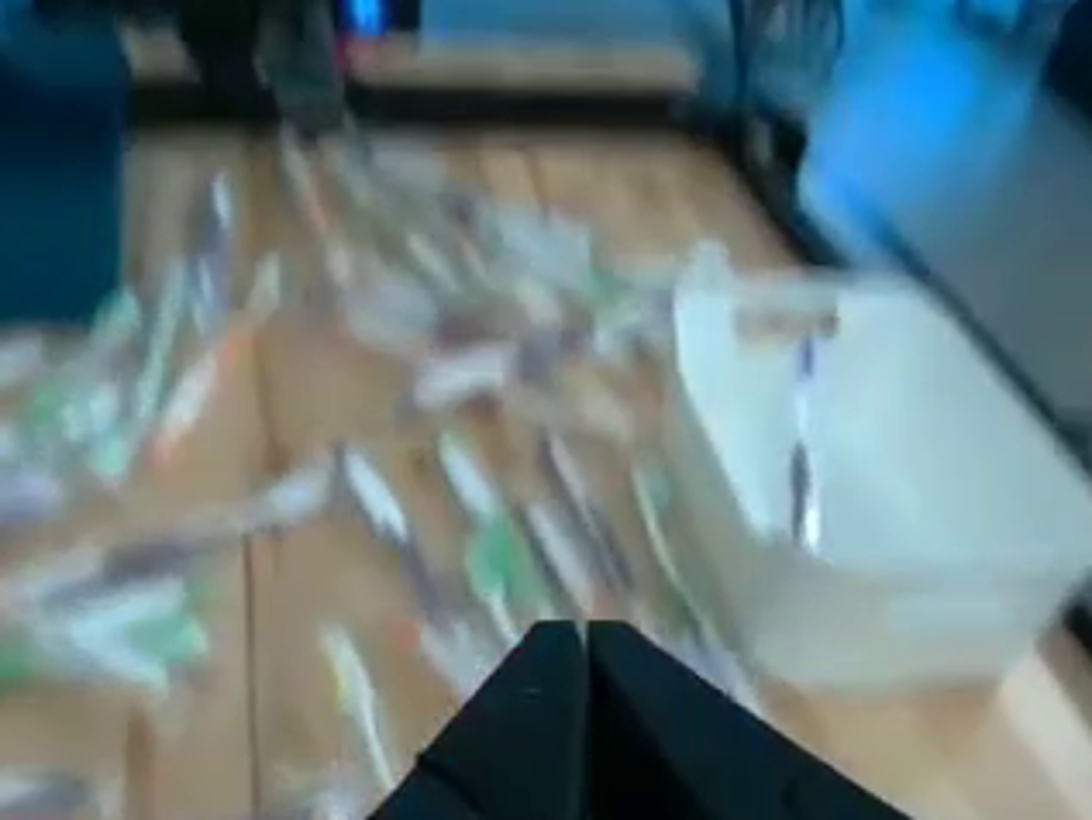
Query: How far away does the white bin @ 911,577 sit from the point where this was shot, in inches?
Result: 15.9 inches
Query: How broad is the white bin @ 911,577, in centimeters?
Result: 16.5 centimeters
